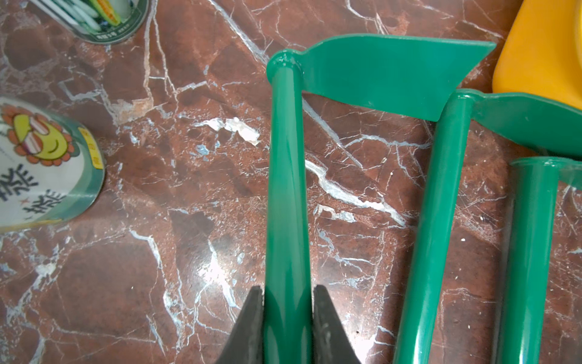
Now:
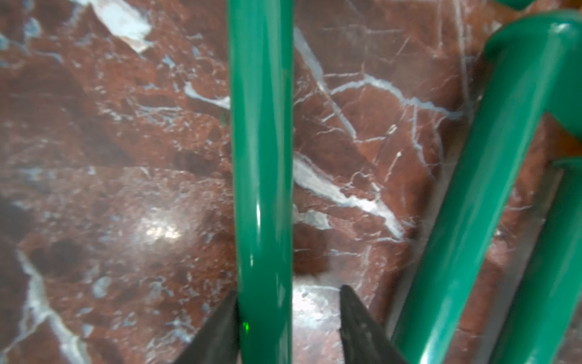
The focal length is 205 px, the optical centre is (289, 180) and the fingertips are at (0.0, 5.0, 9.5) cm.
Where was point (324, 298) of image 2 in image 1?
[359, 267]
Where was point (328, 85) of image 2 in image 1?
[343, 143]
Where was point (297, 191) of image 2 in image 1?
[332, 201]
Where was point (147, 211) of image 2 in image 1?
[260, 218]
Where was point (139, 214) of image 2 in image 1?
[257, 219]
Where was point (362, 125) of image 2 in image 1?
[365, 160]
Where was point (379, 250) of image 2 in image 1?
[390, 234]
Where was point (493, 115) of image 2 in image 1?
[439, 145]
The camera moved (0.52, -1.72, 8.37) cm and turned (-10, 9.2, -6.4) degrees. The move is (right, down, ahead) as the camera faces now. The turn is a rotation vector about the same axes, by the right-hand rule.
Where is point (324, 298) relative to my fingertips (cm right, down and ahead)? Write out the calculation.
Same point in image 1: (359, 267)
Lens distortion: small
Corrected for the turn = (359, 267) rotated by (10, -9.2, 6.4) degrees = (314, 230)
Disparity in y = 230 − 298 = -68 px
Pixels from centre = 230 − 180 = 50 px
Depth = (focal length × move down − pixels from centre × move ahead) / disparity = (205 × (-1.72) − 50 × 8.37) / (-68) = (-352.6 − 418.5) / (-68) = -771.1 / (-68) = 11.3 cm
Right of the camera ≈ 1.9 cm
Down from the camera ≈ 6.1 cm
Offset = (right, down, depth) − fingertips = (1.9, 6.1, 11.3) − (0.0, 5.0, 9.5) = (1.9, 1.1, 1.8) cm
Would closing now pinch that exact spot? maybe
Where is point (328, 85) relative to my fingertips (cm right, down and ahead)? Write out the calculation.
Same point in image 1: (343, 143)
Lens distortion: small
Corrected for the turn = (343, 143) rotated by (10, -9.2, 6.4) degrees = (316, 111)
Disparity in y = 111 − 85 = 26 px
Pixels from centre = 111 − 180 = -69 px
Depth = (focal length × move down − pixels from centre × move ahead) / disparity = (205 × (-1.72) − (-69) × 8.37) / 26 = (-352.6 − (-577.53)) / 26 = 224.93 / 26 = 8.7 cm
Right of the camera ≈ 1.7 cm
Down from the camera ≈ -3.8 cm
Offset = (right, down, depth) − fingertips = (1.7, -3.8, 8.7) − (0.0, 5.0, 9.5) = (1.7, -8.8, -0.8) cm
Would closing now pinch that exact spot? no
